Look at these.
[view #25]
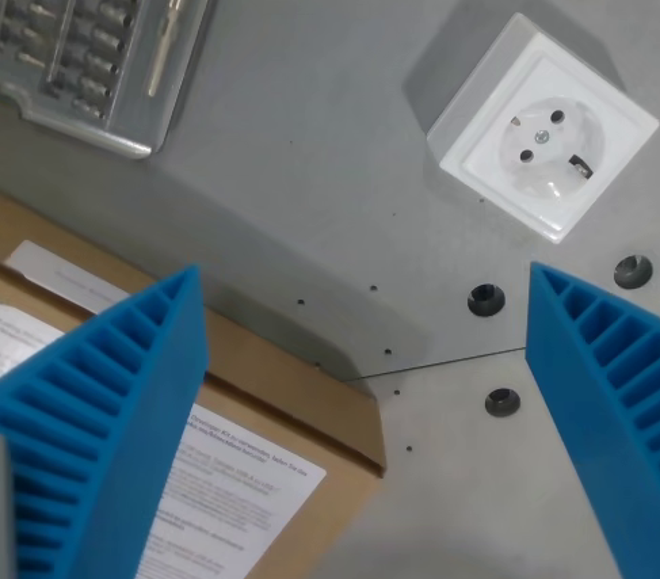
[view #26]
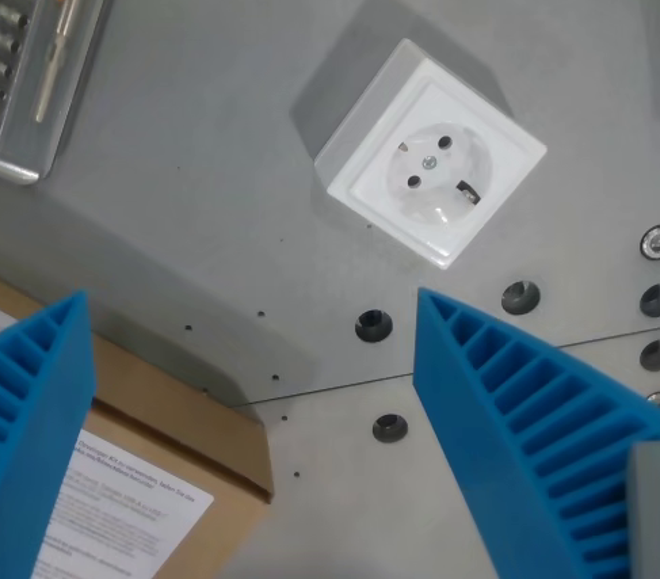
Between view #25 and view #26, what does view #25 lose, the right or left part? right
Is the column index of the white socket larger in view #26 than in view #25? no
